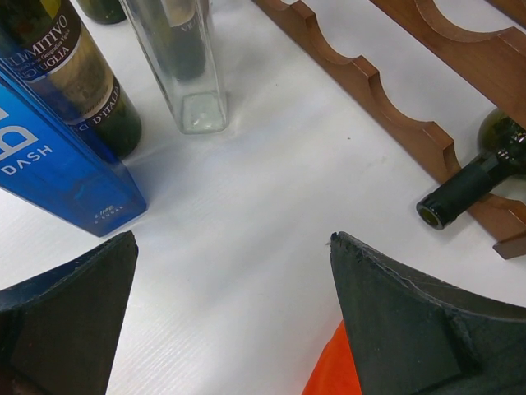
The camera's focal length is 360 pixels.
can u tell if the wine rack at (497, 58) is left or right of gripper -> right
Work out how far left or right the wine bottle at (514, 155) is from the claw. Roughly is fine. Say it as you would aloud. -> two hundred thirty-three millimetres to the right
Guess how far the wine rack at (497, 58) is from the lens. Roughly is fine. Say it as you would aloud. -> two hundred twenty-one millimetres
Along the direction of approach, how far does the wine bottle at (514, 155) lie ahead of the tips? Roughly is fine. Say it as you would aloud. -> one hundred thirty-one millimetres
